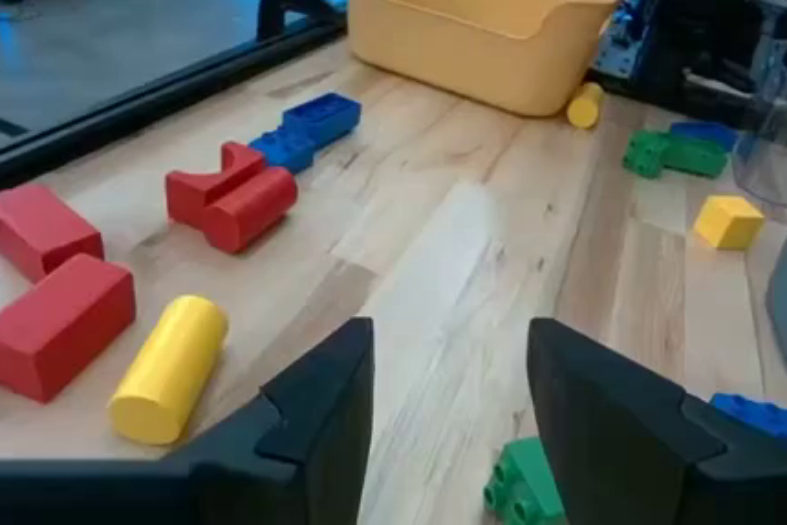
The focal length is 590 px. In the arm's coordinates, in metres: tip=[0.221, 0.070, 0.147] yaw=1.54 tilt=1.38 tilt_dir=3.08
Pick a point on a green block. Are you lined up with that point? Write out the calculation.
Green block: at (522, 498)
Where the gripper would land, going straight down: below the image
Error right in the image ≈ 0.055 m
Error up in the image ≈ 0.058 m
Image right, in the arm's axes = (cos(yaw), sin(yaw)) = (cos(1.54), sin(1.54)) = (0.031, 1.000)
Image up, in the arm's axes = (-sin(yaw), cos(yaw)) = (-1.000, 0.031)
Move = error right * image right + error up * image up = 0.055 * (0.031, 1.000) + 0.058 * (-1.000, 0.031) = (-0.056, 0.057) m
Goal = tip + move = (0.221, 0.070) + (-0.056, 0.057) = (0.165, 0.127) m
Distance to move = sqrt((-0.056)^2 + 0.057^2) = 0.080 m
Lined up (within 0.02 m)? 0.080 >= 0.02, so no
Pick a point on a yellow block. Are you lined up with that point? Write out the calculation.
Yellow block: at (163, 383)
Where the gripper would land, going straight down: below the image
Error right in the image ≈ -0.088 m
Error up in the image ≈ 0.088 m
Image right, in the arm's axes = (cos(yaw), sin(yaw)) = (cos(1.54), sin(1.54)) = (0.031, 1.000)
Image up, in the arm's axes = (-sin(yaw), cos(yaw)) = (-1.000, 0.031)
Move = error right * image right + error up * image up = -0.088 * (0.031, 1.000) + 0.088 * (-1.000, 0.031) = (-0.091, -0.085) m
Goal = tip + move = (0.221, 0.070) + (-0.091, -0.085) = (0.130, -0.015) m
Distance to move = sqrt((-0.091)^2 + (-0.085)^2) = 0.125 m
Lined up (within 0.02 m)? 0.125 >= 0.02, so no
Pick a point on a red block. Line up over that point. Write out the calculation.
Red block: at (46, 337)
Where the gripper would land, going straight down: below the image
Error right in the image ≈ -0.139 m
Error up in the image ≈ 0.102 m
Image right, in the arm's axes = (cos(yaw), sin(yaw)) = (cos(1.54), sin(1.54)) = (0.031, 1.000)
Image up, in the arm's axes = (-sin(yaw), cos(yaw)) = (-1.000, 0.031)
Move = error right * image right + error up * image up = -0.139 * (0.031, 1.000) + 0.102 * (-1.000, 0.031) = (-0.106, -0.136) m
Goal = tip + move = (0.221, 0.070) + (-0.106, -0.136) = (0.115, -0.066) m
Distance to move = sqrt((-0.106)^2 + (-0.136)^2) = 0.172 m
Lined up to begin with (within 0.02 m)? 0.172 >= 0.02, so no
